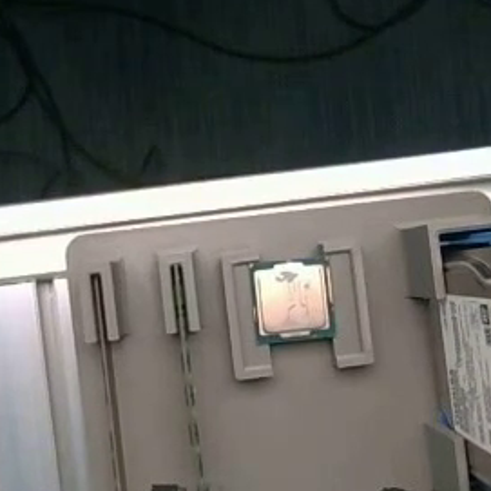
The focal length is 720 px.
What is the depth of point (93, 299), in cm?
31.7
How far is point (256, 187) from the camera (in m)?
0.352
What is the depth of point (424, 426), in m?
0.340
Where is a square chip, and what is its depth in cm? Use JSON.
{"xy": [292, 290], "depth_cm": 33.0}
